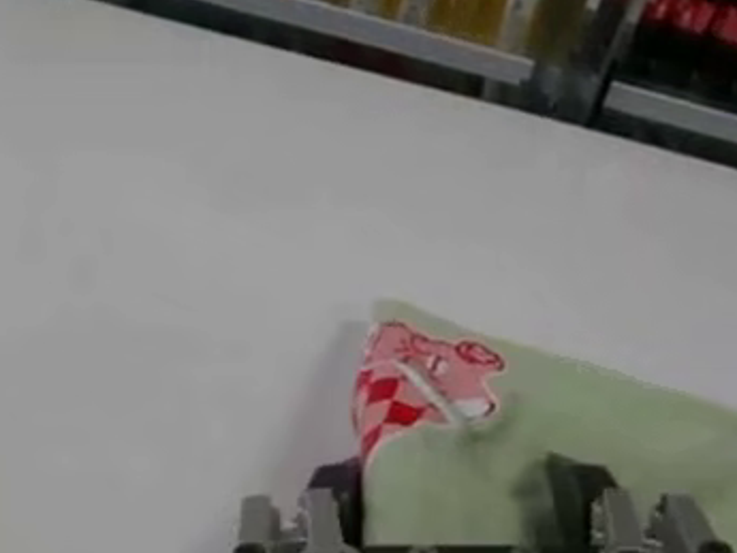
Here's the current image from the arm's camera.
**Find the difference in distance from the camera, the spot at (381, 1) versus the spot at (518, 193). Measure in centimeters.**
About 53.7 centimeters.

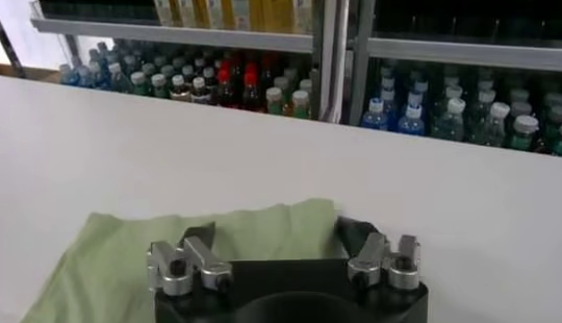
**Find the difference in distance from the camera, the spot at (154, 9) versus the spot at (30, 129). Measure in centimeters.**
About 52.2 centimeters.

